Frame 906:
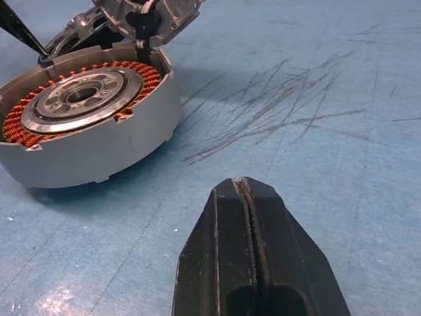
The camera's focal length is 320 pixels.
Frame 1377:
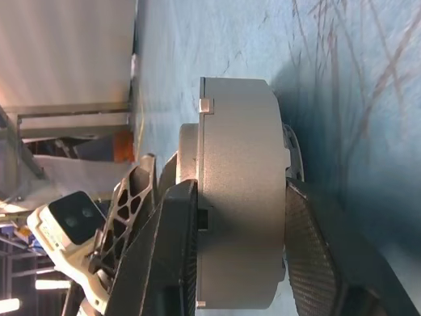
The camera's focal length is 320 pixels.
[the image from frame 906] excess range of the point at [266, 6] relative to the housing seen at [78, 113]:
150 mm
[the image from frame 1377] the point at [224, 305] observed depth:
103 mm
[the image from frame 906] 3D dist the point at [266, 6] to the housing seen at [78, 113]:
225 mm
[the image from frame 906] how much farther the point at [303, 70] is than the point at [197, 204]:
68 mm
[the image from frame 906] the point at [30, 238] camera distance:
141 mm
